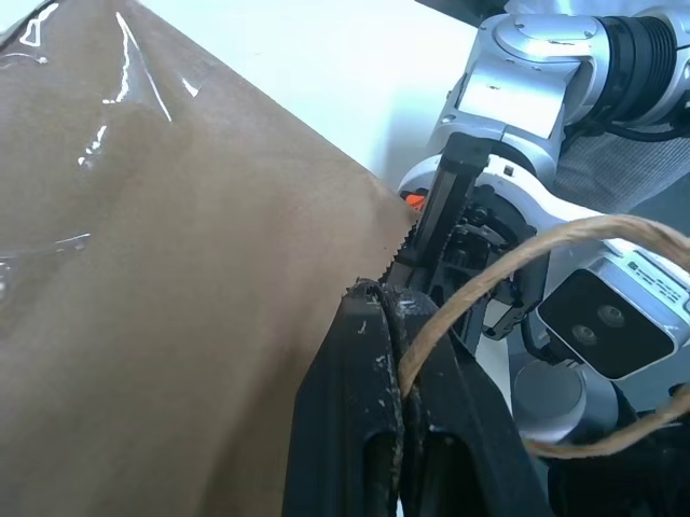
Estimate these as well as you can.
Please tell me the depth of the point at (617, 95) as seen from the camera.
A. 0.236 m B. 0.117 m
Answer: A
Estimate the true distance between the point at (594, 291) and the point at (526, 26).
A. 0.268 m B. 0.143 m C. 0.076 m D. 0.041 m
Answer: B
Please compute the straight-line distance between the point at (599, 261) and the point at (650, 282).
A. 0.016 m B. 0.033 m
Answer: A
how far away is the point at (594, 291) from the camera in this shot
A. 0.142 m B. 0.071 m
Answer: A
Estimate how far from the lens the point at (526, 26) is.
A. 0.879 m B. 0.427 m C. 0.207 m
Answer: C
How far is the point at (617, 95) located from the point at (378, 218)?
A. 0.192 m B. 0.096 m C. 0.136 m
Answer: A
